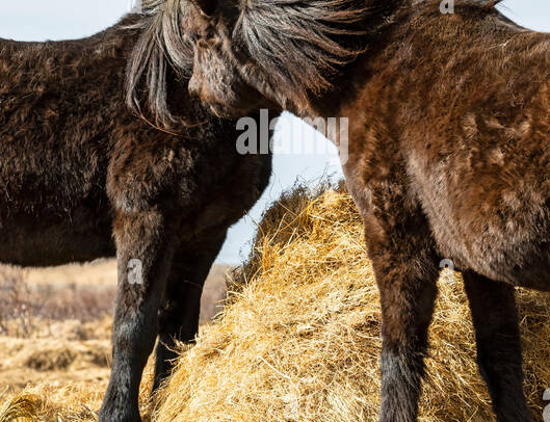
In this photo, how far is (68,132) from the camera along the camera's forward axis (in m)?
7.01

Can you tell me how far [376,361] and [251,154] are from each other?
55.5 inches

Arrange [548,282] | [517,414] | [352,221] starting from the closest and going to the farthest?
[548,282], [517,414], [352,221]

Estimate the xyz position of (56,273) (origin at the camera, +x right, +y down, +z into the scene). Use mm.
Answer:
(-5546, 1594, 31058)

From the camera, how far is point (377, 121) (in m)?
5.83

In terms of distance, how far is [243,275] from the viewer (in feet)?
25.5

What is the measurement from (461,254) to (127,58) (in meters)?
2.63

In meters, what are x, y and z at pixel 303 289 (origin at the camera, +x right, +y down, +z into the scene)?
(0.16, 0.46, 7.08)

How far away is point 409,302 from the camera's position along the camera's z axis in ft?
19.3

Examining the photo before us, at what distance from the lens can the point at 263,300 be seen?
7.16 metres

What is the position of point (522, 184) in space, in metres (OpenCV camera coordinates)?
(1.03, -0.11, 5.06)

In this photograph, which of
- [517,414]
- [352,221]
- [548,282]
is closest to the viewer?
[548,282]

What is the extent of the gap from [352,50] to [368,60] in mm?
92

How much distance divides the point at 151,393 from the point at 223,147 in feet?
5.48

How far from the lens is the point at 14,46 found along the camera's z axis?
743cm

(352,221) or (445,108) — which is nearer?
(445,108)

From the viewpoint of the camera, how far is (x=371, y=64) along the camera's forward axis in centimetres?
593

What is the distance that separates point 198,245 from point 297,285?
2.18 ft

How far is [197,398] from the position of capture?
6897mm

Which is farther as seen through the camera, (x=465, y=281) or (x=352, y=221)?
(x=352, y=221)

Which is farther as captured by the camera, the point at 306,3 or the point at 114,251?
the point at 114,251

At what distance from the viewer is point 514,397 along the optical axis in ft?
20.5

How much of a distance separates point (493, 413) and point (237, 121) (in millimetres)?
2154
